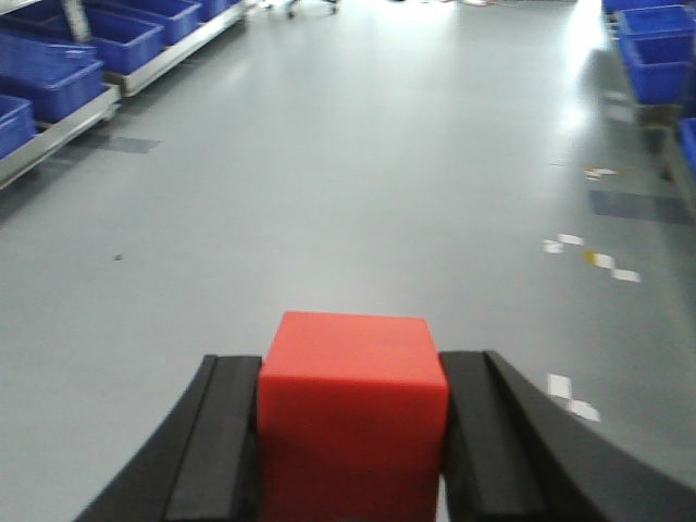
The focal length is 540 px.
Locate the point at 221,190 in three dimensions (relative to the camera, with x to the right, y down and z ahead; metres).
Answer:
(-0.490, -0.204, 2.095)

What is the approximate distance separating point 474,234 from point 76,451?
1281 millimetres

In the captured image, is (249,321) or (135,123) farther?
(135,123)

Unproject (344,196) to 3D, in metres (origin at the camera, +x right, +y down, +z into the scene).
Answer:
(-0.012, -0.176, 2.009)

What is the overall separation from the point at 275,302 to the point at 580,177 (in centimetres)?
127.6

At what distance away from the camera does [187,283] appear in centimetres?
167.4

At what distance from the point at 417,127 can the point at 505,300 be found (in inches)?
44.64

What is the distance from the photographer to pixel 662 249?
1.716 m

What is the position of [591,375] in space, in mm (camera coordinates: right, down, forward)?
(593, 323, 1321)

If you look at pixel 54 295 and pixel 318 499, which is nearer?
pixel 318 499

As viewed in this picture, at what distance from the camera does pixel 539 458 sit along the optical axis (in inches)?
3.30

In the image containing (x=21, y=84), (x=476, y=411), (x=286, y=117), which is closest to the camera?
(x=476, y=411)

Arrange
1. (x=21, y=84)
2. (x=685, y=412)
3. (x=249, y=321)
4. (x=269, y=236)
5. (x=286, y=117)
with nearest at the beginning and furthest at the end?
(x=685, y=412) → (x=249, y=321) → (x=269, y=236) → (x=21, y=84) → (x=286, y=117)

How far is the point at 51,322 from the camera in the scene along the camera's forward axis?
64.02 inches

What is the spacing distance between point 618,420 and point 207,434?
1.363 meters

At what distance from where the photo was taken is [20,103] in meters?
2.034

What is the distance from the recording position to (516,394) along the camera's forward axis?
0.318 feet

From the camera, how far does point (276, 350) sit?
105 mm

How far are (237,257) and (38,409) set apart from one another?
68.4cm

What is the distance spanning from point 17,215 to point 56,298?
606 millimetres

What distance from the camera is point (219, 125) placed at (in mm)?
2578

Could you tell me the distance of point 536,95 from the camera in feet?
8.919

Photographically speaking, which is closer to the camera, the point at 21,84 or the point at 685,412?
the point at 685,412
